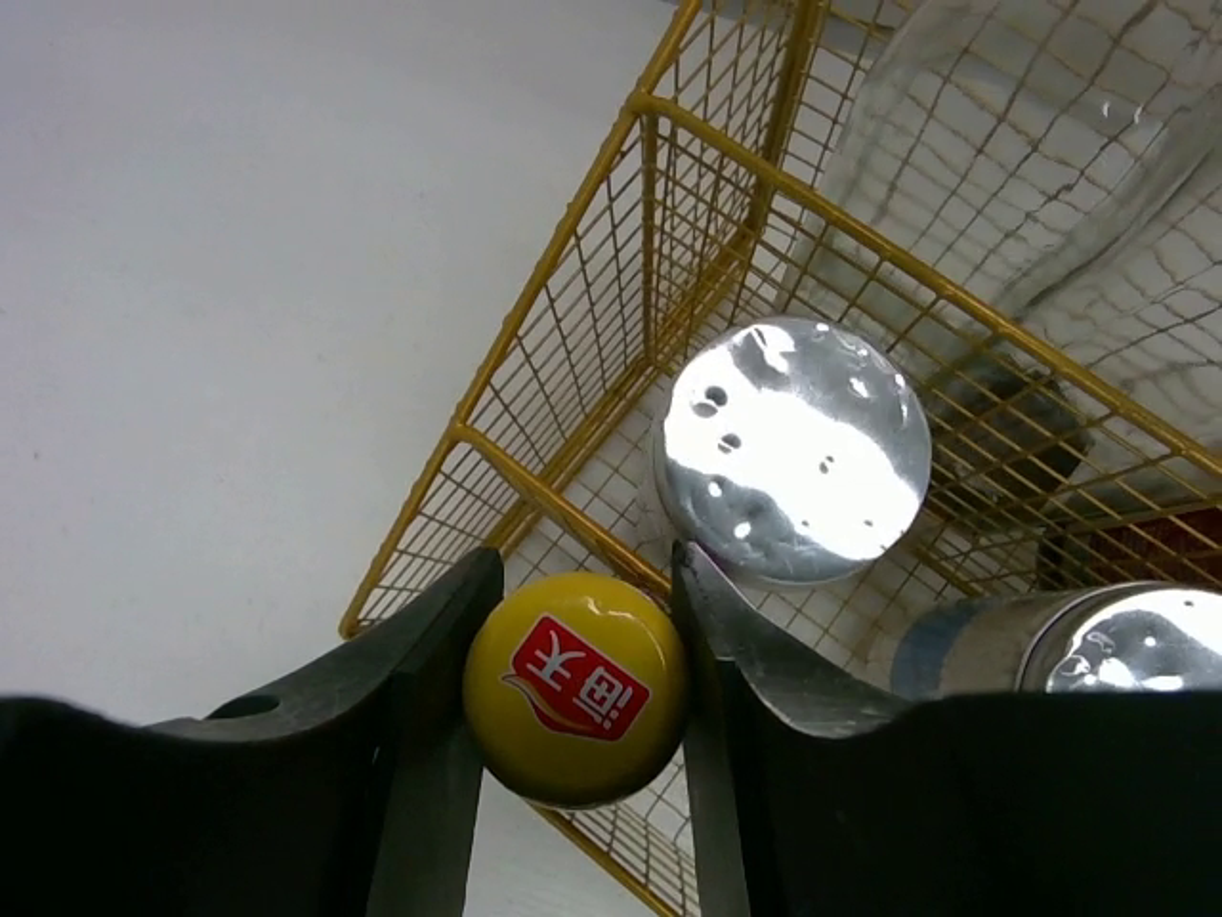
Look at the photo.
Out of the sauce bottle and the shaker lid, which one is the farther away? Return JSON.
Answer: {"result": "shaker lid"}
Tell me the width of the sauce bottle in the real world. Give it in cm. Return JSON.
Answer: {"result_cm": 3.1}
